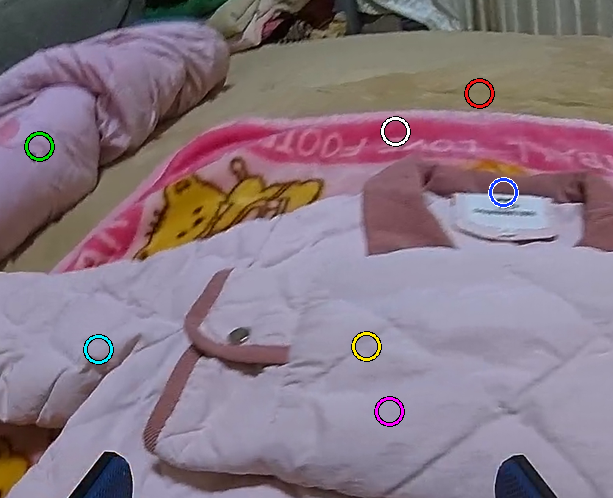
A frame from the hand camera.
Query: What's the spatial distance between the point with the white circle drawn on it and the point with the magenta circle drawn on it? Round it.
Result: Looks like 47 cm.
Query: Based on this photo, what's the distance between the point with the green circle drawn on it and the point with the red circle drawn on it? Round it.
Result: Straight line: 74 cm.
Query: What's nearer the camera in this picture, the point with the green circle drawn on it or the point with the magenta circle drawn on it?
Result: The point with the magenta circle drawn on it, by the look of it.
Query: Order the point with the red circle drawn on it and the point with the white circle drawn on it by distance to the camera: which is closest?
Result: The point with the white circle drawn on it is closest.
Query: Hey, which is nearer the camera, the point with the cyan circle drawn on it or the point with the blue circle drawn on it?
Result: Going with the point with the cyan circle drawn on it.
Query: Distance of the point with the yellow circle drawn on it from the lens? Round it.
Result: 22 cm.
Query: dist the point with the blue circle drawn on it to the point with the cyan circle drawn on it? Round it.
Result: approx 36 cm
